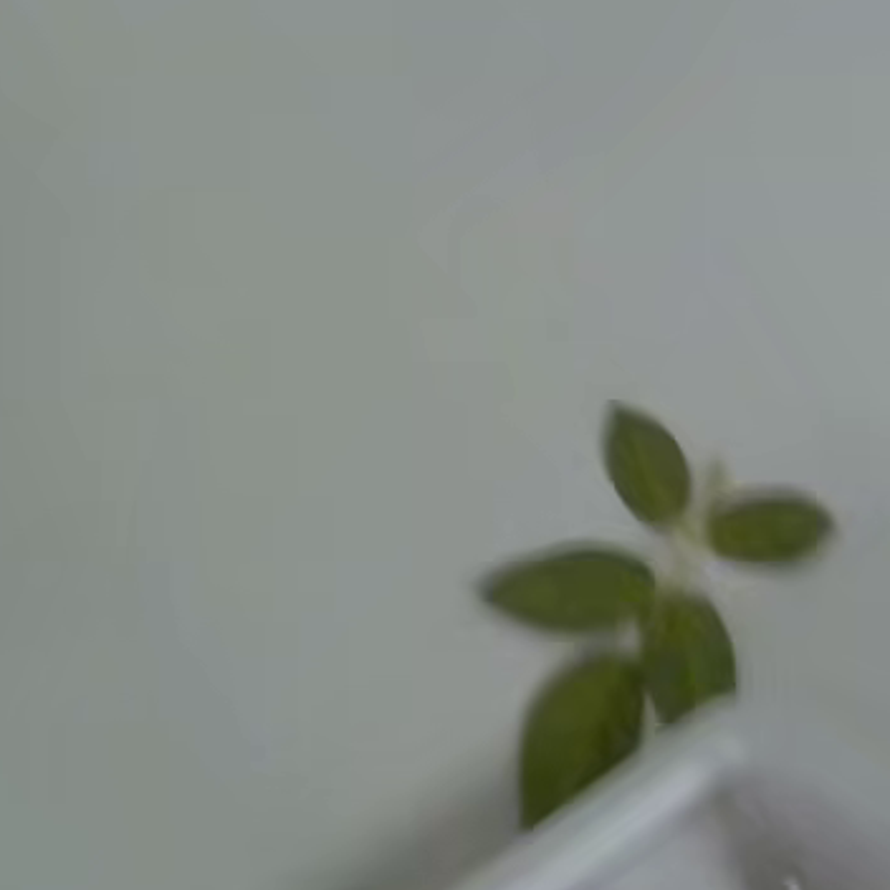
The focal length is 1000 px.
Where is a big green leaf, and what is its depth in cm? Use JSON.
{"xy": [643, 463], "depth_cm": 35.5}
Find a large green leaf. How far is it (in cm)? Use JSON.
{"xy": [762, 524], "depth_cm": 35.5}
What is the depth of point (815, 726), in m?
0.354
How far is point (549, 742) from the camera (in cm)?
35.3
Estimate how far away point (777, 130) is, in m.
0.357
